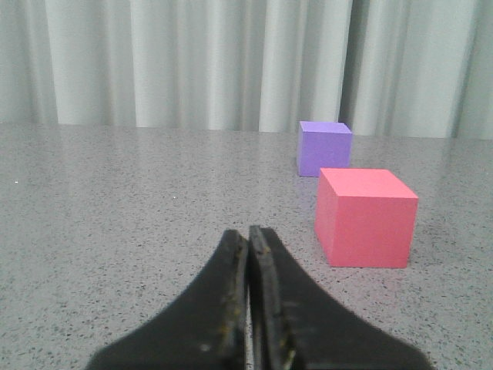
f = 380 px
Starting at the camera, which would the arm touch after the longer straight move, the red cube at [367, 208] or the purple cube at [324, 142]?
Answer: The purple cube.
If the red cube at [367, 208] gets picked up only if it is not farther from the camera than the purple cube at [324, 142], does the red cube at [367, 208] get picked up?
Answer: Yes.
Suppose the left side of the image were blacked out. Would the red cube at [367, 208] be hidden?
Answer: No.
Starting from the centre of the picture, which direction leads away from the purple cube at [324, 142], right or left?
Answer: Left.
